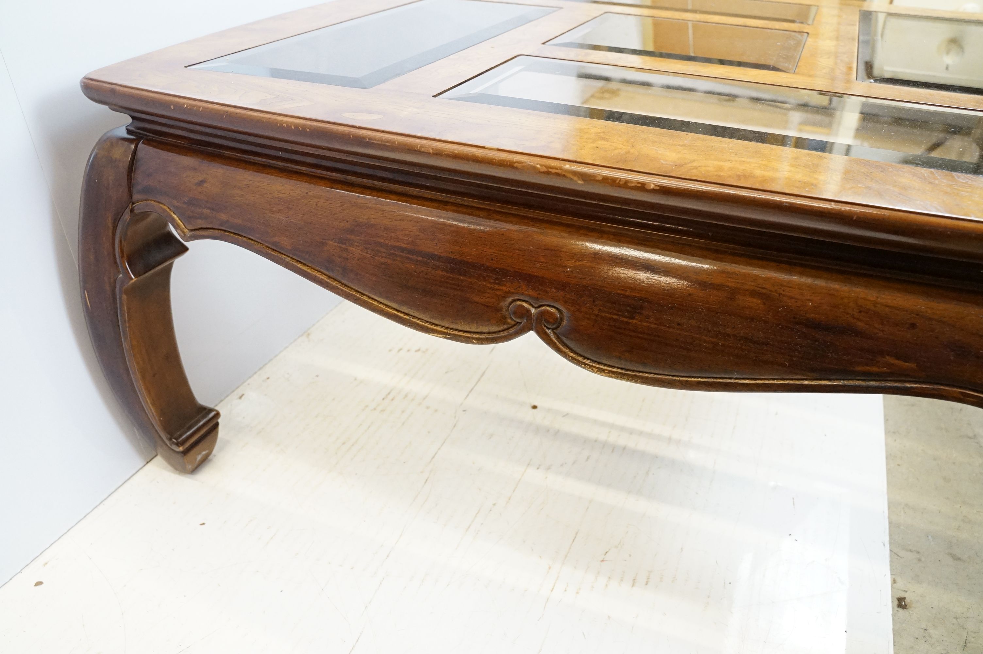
Would you say the carved foot is wider than 2 in?
Yes

What is the depth value of the carved foot?
44.8 in

I'm curious how long the carved foot is.
15.0 in

